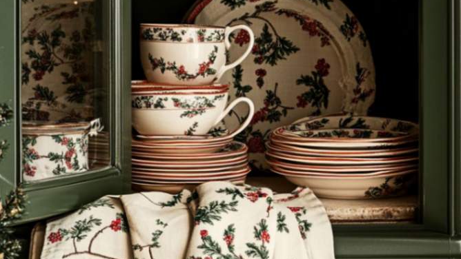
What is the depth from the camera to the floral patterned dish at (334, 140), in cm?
311.3
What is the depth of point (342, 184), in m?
3.12
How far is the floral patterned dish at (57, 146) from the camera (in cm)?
300.3
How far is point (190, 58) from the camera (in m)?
3.16
